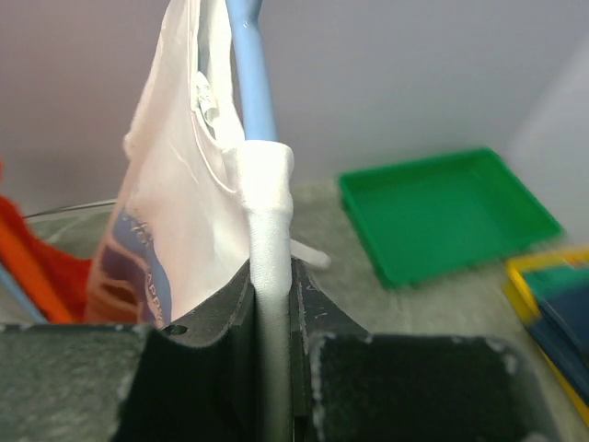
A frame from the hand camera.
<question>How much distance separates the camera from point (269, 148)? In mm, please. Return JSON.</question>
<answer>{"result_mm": 116}</answer>
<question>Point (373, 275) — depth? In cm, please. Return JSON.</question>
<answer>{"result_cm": 64.8}</answer>
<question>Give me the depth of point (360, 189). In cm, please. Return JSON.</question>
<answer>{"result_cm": 74.3}</answer>
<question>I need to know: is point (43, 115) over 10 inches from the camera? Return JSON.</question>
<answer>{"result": true}</answer>
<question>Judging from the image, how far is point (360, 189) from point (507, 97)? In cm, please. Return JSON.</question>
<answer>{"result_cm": 34.8}</answer>
